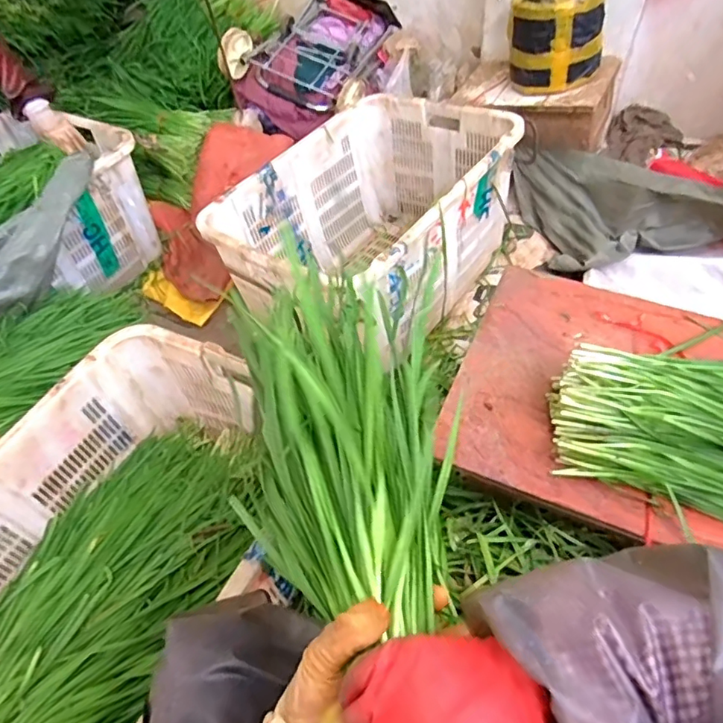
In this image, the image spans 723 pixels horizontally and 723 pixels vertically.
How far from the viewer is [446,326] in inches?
51.94

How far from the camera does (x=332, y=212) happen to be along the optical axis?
1512mm

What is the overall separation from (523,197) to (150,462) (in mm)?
1228

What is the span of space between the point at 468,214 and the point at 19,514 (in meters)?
1.021

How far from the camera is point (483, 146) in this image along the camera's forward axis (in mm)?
1372

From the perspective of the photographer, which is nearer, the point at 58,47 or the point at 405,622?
the point at 405,622

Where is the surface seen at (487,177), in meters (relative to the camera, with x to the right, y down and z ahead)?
(0.281, -0.410, 1.191)

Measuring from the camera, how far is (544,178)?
152.6 centimetres

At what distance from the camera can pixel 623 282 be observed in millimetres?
1325

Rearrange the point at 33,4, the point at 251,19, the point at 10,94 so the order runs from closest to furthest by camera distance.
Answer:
the point at 10,94
the point at 33,4
the point at 251,19

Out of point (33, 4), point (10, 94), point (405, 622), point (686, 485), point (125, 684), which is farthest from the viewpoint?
point (33, 4)

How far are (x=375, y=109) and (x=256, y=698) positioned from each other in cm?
140.5

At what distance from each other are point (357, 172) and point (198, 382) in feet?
2.851

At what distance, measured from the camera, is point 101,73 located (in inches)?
81.73

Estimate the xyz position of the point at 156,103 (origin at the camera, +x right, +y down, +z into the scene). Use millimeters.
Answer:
(-692, -871, 1814)

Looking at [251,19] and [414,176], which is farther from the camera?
[251,19]

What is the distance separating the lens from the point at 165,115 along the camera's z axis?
5.640 ft

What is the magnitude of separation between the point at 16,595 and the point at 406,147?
4.508ft

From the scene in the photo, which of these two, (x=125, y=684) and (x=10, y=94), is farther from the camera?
(x=10, y=94)

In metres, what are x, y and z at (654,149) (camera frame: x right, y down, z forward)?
(0.937, -0.679, 1.717)

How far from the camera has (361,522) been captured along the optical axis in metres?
0.378

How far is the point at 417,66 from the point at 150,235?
3.326ft

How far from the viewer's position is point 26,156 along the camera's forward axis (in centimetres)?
144.1
